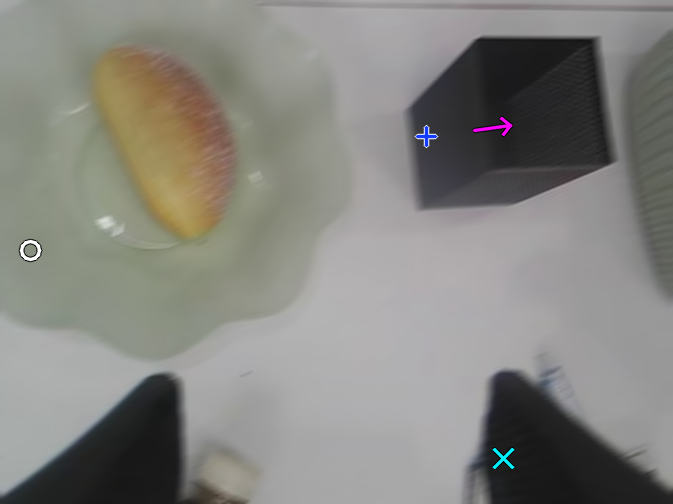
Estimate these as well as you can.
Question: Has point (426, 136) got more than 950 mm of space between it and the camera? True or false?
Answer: false

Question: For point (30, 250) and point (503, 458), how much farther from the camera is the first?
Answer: 262 mm

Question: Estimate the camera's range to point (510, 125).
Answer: 467 mm

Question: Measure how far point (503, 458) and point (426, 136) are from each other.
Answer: 347 mm

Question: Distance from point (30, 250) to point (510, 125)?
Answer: 311 mm

